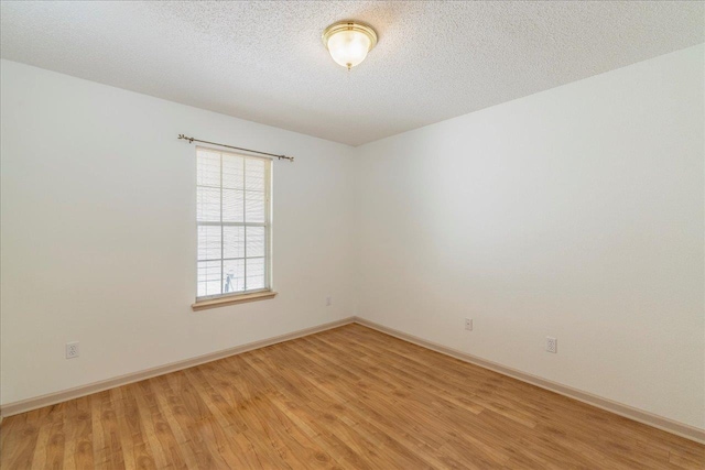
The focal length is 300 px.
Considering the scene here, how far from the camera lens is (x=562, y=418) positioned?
218cm

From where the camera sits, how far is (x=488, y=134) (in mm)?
3016

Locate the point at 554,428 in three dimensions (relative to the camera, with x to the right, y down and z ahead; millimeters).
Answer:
(1379, 1323, 2072)

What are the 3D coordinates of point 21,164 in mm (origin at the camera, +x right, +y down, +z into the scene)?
(-2442, -520, 2240)

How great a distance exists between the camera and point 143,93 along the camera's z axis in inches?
107

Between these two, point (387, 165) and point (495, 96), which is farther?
point (387, 165)

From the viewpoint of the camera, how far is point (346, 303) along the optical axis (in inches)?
174

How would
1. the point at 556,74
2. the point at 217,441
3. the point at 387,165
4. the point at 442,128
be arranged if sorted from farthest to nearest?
the point at 387,165 > the point at 442,128 > the point at 556,74 > the point at 217,441

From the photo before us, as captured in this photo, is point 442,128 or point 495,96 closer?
point 495,96

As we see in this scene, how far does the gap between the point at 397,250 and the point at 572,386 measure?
2.16m

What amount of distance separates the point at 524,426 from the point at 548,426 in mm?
160

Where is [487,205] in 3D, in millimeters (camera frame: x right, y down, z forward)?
(1349, -297, 3037)

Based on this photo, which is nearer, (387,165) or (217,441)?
(217,441)

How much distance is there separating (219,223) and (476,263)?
272 cm

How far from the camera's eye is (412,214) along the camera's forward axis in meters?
3.73

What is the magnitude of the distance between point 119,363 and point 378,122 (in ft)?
11.2

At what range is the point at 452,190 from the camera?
332 cm

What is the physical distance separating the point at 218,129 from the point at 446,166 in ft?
8.13

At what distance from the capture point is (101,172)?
2.55 m

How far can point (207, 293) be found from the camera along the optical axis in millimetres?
3188

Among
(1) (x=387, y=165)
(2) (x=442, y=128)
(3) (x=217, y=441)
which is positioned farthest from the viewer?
(1) (x=387, y=165)

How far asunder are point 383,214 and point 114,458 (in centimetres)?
335

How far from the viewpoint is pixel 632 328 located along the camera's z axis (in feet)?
7.27
